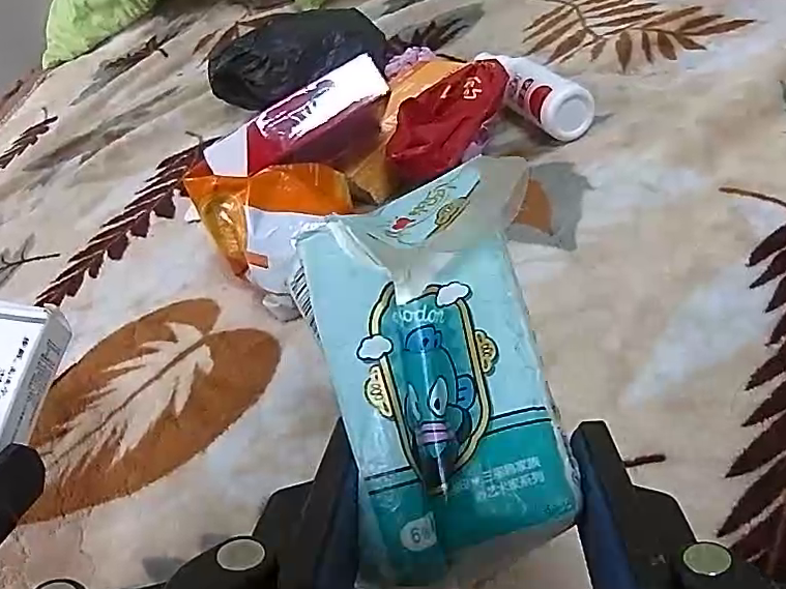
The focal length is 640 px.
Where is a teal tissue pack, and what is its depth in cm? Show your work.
Position in the image: (412, 297)
Edges: (336, 393), (539, 360)
Apparent span = √((539 − 336)² + (393 − 360)²) = 206 px
Physical span ≈ 3.5 cm
Distance = focal length × physical span ÷ apparent span = 640 × 3.5 ÷ 206 = 10.9 cm
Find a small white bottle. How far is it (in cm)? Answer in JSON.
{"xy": [544, 96], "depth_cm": 31.1}
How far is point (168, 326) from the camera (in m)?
0.285
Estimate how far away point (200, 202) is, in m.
0.256
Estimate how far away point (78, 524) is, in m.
0.203
